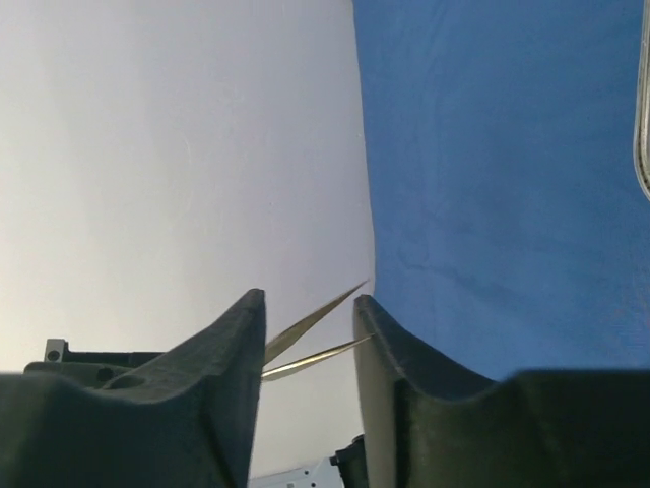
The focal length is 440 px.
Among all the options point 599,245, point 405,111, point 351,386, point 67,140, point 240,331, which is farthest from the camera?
point 351,386

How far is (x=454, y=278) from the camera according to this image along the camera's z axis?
0.479 meters

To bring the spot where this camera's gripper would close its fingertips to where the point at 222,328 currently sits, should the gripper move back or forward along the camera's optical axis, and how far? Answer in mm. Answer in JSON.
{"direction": "back", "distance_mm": 43}

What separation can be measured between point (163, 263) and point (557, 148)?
67.4cm

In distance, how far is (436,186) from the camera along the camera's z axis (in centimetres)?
48.5

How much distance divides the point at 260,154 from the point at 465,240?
1.455ft

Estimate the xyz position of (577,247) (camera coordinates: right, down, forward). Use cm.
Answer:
(16.4, 0.2, 28.8)

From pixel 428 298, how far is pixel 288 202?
1.118 ft

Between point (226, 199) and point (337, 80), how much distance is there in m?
0.283

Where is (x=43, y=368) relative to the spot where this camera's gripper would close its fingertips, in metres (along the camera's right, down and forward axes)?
(-0.140, 0.044, 0.072)

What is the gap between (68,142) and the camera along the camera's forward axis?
70.5cm

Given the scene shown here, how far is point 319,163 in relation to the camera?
31.29 inches

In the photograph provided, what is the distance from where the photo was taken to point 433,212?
505 mm

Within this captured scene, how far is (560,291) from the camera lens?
12.22 inches

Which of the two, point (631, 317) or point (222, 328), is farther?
point (631, 317)

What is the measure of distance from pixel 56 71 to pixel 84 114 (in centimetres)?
7.2

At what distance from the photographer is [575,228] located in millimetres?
288

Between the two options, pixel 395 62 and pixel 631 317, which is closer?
pixel 631 317

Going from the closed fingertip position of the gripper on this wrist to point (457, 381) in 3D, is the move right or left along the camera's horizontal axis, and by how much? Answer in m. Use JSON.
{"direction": "right", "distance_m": 0.028}

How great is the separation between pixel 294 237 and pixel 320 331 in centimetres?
20.1

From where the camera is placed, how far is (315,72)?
754 mm

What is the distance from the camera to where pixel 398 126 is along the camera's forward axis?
56.8 cm

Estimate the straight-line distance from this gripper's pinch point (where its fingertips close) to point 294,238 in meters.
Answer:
0.676

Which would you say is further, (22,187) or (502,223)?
(22,187)

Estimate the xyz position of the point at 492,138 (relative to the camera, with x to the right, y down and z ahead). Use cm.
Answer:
(13.8, -8.7, 36.5)

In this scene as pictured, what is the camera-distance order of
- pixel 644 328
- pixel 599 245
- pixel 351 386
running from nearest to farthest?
pixel 644 328 < pixel 599 245 < pixel 351 386

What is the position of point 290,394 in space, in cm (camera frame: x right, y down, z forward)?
(-7.2, 31.5, 91.3)
